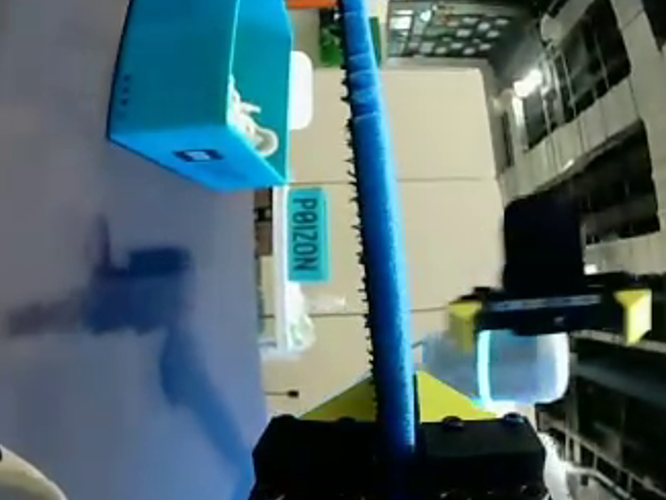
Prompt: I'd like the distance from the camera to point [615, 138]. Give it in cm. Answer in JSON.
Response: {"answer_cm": 530.0}

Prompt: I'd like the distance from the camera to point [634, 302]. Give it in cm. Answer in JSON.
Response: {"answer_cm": 19.5}

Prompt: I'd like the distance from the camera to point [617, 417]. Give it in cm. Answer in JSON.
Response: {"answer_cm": 545.7}

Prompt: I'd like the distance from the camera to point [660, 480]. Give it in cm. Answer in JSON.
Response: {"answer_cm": 428.5}

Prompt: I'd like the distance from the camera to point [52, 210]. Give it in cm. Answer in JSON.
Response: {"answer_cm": 31.7}

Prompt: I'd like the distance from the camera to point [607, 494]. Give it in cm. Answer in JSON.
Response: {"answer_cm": 536.0}

